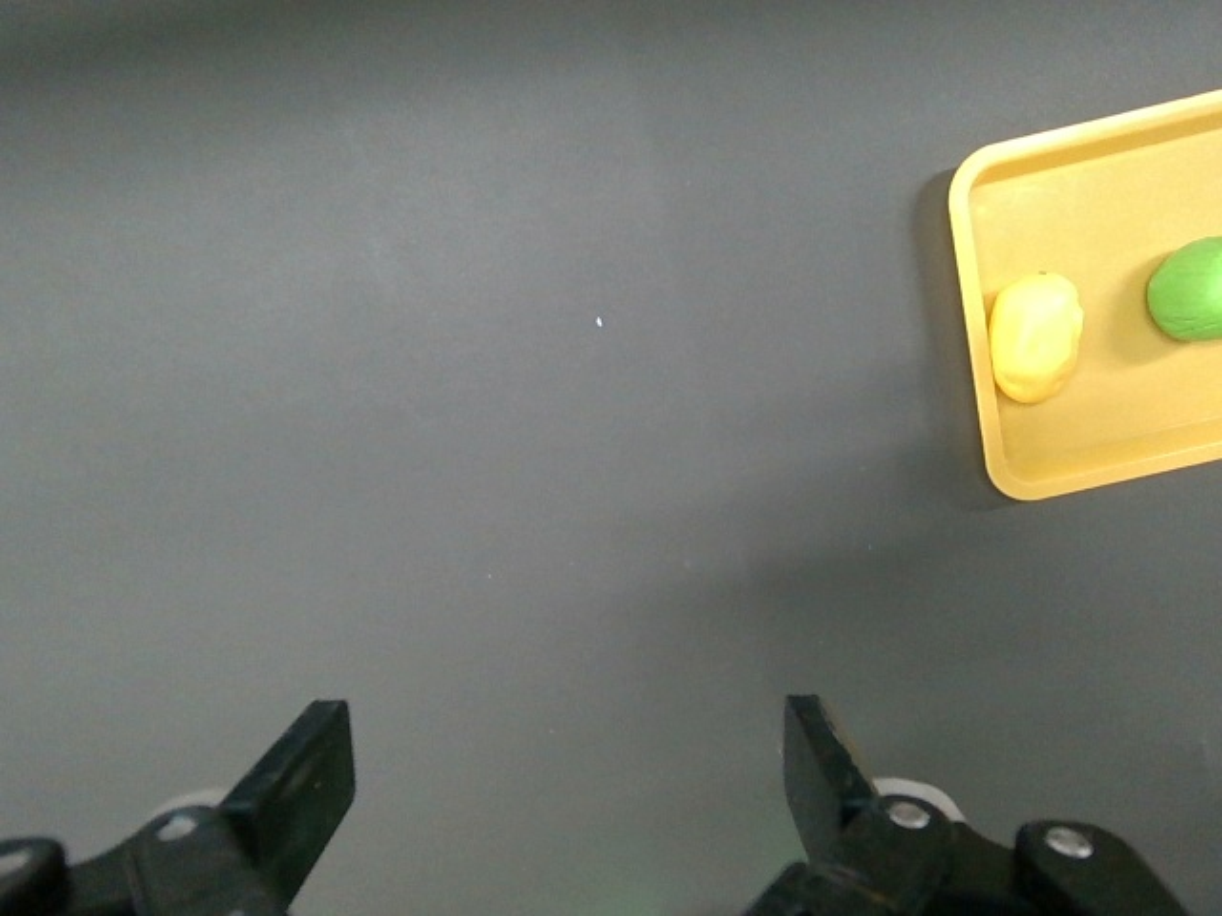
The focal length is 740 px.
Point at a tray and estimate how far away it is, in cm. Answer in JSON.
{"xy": [1093, 201], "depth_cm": 54.6}
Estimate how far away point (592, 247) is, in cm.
55.1
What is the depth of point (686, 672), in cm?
60.4
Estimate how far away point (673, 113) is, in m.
0.54
